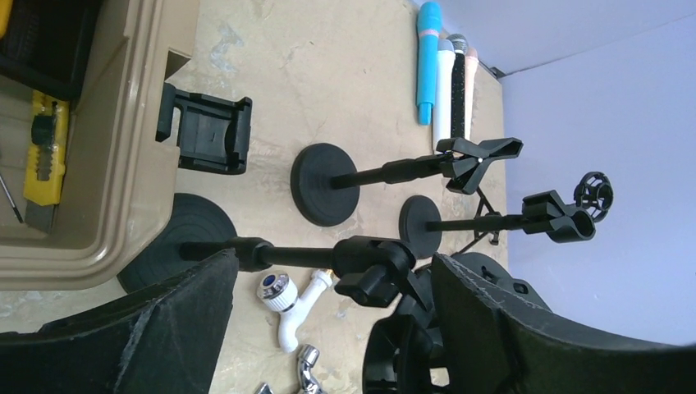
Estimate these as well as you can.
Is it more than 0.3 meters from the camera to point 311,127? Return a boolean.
true
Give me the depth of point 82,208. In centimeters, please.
19.6 centimeters
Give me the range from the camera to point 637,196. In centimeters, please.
72.6 centimeters
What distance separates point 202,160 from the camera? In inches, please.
8.7 inches
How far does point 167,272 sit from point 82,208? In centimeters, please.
13.3 centimeters
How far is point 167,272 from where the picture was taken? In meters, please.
0.314 meters
